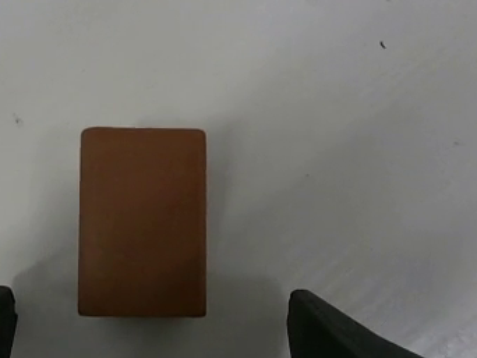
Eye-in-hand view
Judging by eye, the notched reddish-brown wooden block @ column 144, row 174 is 12.9 cm from the camera.
